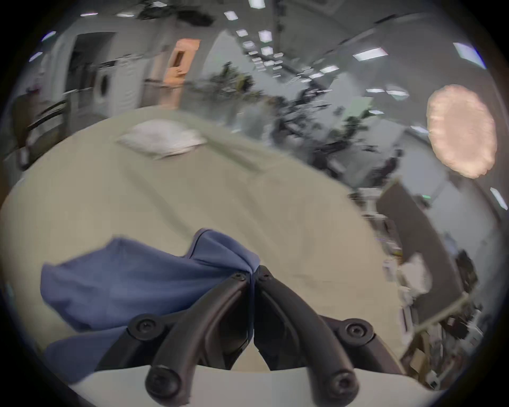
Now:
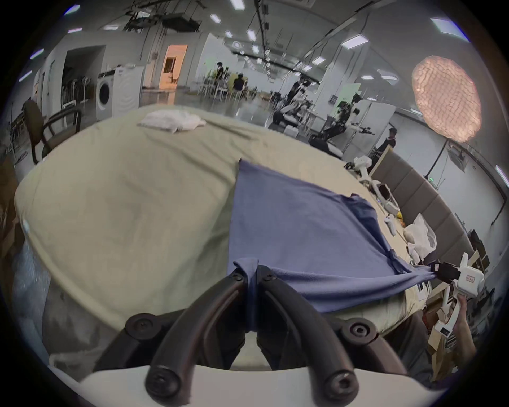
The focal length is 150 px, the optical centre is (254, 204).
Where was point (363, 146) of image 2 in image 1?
[365, 164]
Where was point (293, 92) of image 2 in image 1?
[299, 99]
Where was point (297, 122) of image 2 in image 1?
[300, 131]
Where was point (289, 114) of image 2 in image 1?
[293, 122]
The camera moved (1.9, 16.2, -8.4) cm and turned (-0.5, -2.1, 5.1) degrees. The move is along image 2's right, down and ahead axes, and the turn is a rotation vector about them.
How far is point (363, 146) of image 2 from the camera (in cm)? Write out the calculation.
In image 1: (365, 164)
Lens distortion: too large to triangulate
Depth: about 246.2 cm
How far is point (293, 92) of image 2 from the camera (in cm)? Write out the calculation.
In image 1: (299, 99)
Lens distortion: too large to triangulate
Depth: about 326.2 cm
